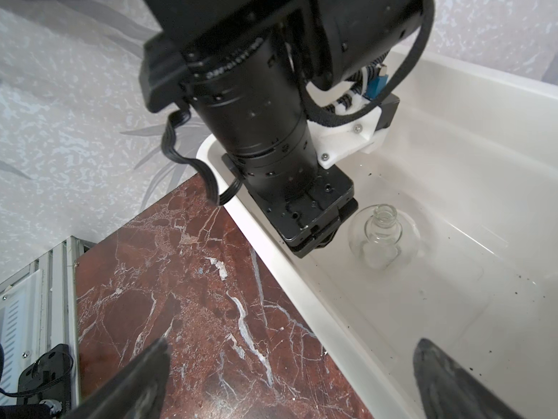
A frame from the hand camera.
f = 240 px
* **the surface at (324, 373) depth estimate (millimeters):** 267
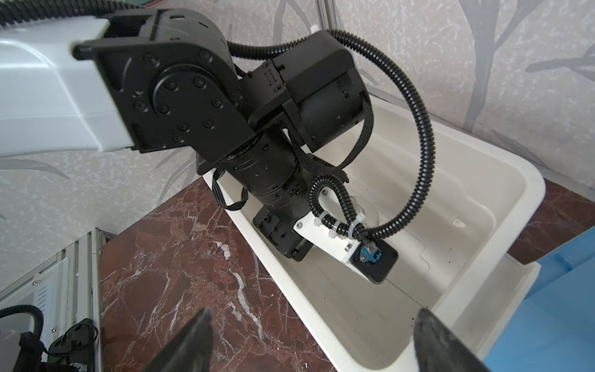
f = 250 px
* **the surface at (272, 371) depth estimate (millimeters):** 351
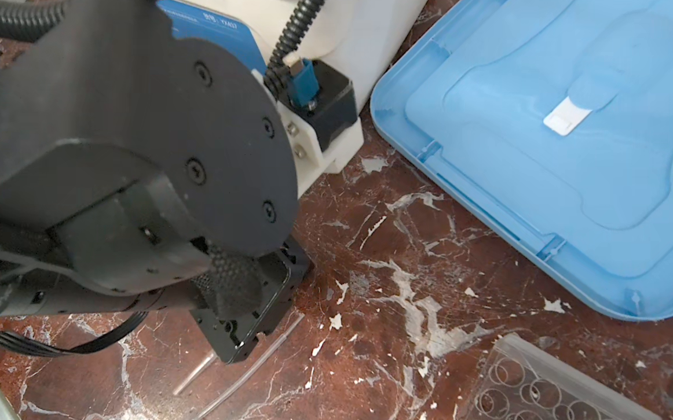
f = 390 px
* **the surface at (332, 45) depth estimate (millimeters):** 244
